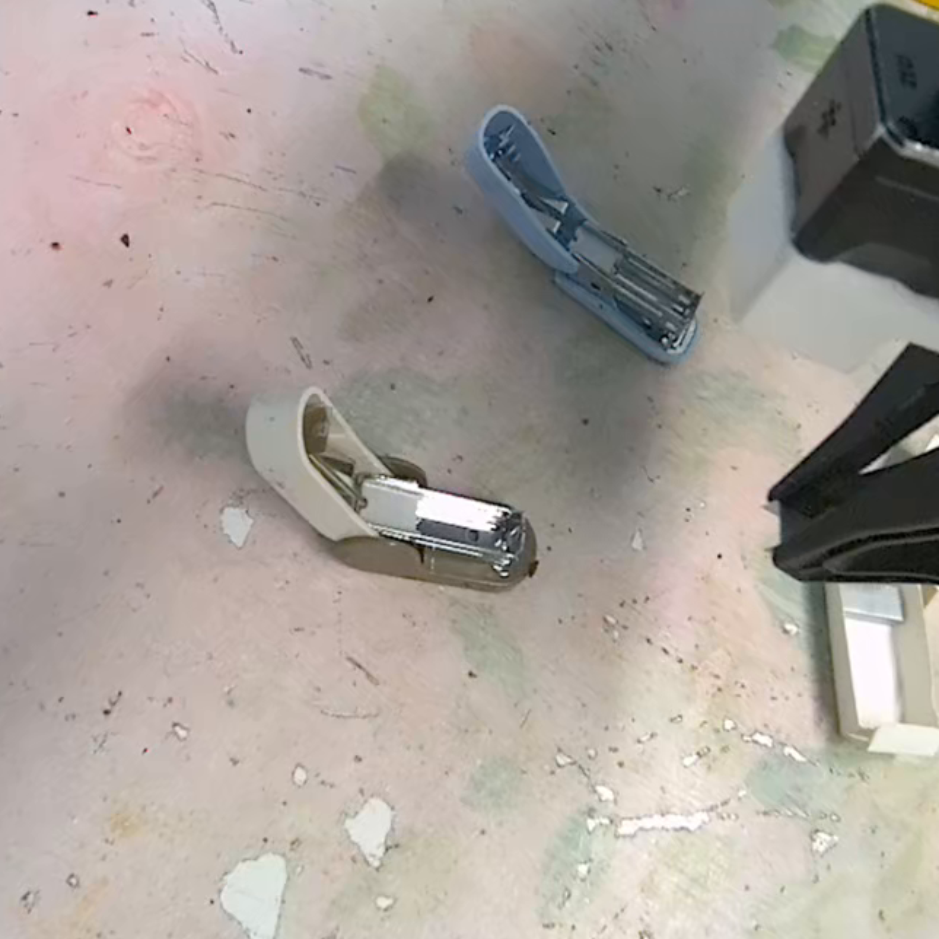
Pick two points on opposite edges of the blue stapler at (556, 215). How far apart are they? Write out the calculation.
True size ~ 11.1 cm
Endpoints: (476, 133), (689, 353)
Apparent size = sqrt((689 - 476)**2 + (353 - 133)**2) = 306 px
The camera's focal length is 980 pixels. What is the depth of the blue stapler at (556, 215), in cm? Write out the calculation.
Depth = focal length * true size / apparent size = 980 * 11.1 / 306 = 35.5 cm
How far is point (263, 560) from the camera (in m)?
0.303
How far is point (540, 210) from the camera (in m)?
0.362
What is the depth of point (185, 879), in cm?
26.6
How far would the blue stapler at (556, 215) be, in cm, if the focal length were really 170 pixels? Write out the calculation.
Depth = focal length * true size / apparent size = 170 * 11.1 / 306 = 6.2 cm
